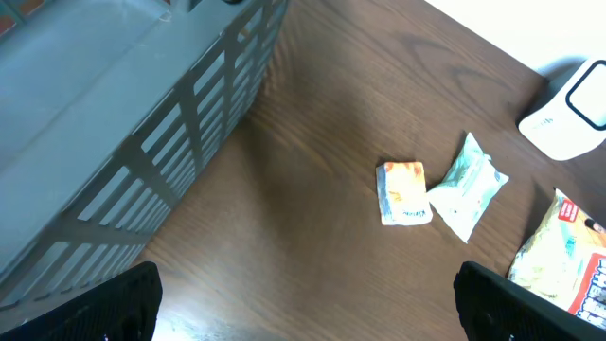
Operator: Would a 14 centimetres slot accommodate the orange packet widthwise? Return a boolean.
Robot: true
